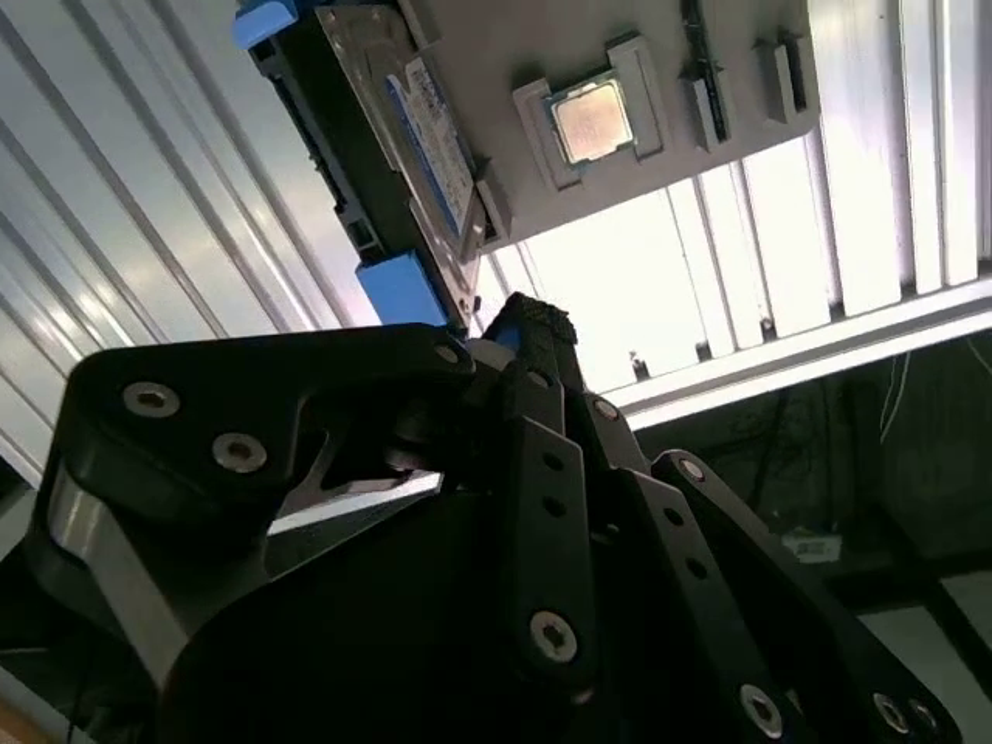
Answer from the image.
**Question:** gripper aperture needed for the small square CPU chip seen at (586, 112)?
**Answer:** 3.3 centimetres

